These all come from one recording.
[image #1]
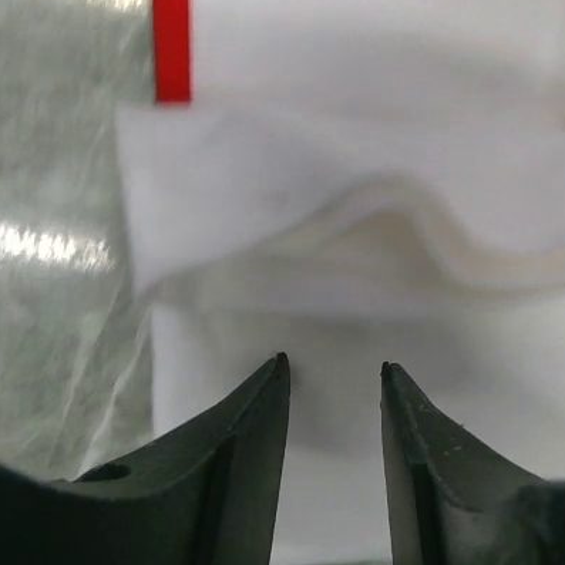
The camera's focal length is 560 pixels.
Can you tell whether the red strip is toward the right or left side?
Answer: left
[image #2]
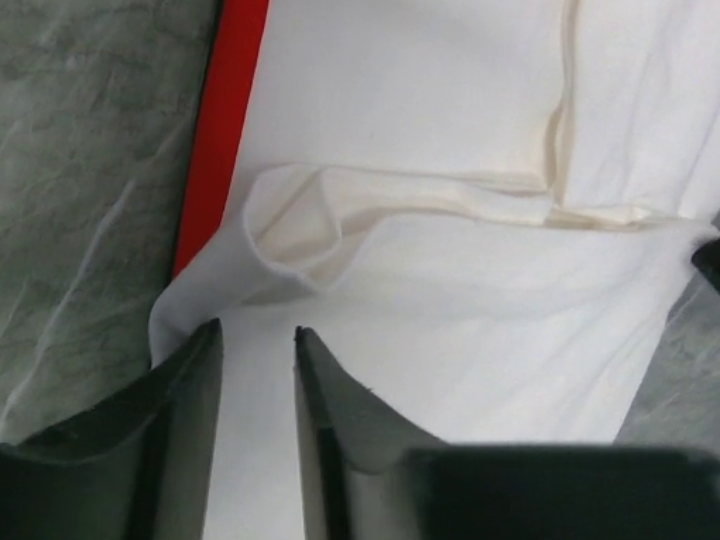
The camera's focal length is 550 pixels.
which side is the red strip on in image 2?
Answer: left
